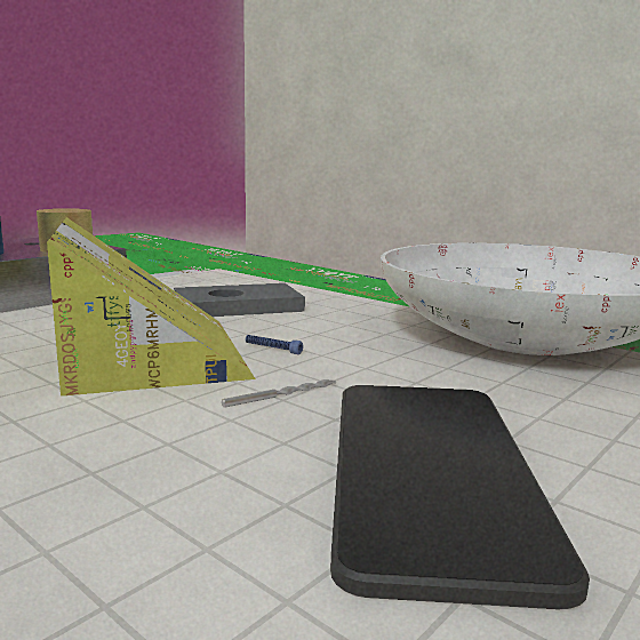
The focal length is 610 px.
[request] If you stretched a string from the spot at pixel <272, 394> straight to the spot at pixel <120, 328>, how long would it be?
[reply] 3 inches
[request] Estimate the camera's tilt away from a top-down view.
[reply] 75°
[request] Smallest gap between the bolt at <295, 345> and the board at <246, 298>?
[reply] 3 inches
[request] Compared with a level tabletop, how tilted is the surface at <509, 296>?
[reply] 82°
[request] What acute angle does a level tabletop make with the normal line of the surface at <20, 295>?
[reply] 0°
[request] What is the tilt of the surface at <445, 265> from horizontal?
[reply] 55°
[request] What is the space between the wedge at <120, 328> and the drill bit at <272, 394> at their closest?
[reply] 1 inch
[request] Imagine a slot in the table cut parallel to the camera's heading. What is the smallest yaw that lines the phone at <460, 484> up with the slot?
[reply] 3°
